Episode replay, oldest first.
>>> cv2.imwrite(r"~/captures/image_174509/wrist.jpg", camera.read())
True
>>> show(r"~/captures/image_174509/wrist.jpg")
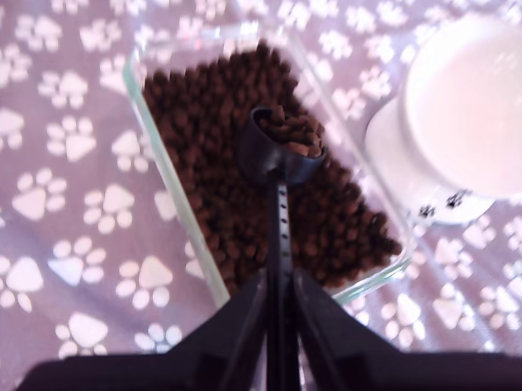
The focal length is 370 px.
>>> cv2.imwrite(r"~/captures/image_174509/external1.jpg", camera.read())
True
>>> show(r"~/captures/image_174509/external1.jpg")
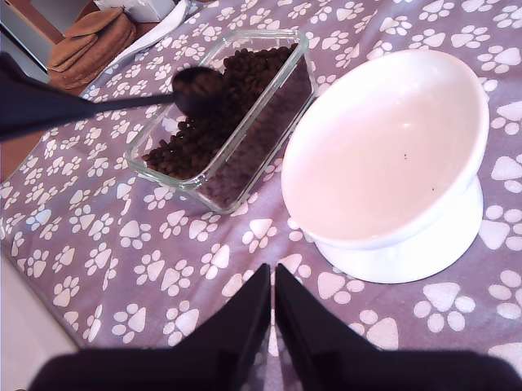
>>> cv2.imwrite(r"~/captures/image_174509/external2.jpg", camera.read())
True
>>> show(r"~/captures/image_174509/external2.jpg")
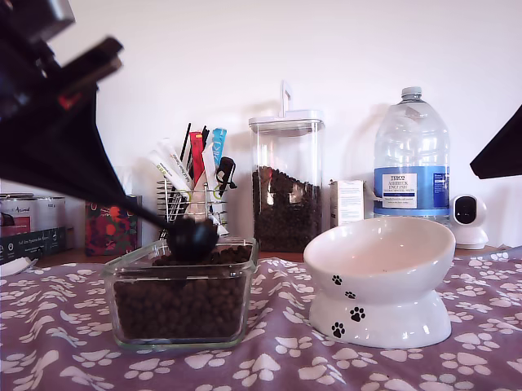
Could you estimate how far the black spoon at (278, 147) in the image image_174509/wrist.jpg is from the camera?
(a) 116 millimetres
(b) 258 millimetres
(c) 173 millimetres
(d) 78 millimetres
c
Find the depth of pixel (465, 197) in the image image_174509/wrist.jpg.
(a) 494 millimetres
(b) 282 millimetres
b
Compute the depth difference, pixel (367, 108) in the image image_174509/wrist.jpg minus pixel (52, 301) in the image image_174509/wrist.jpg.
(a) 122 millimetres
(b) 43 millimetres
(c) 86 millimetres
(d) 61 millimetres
a
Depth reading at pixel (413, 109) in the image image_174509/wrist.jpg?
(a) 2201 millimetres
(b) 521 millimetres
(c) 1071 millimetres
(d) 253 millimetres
d
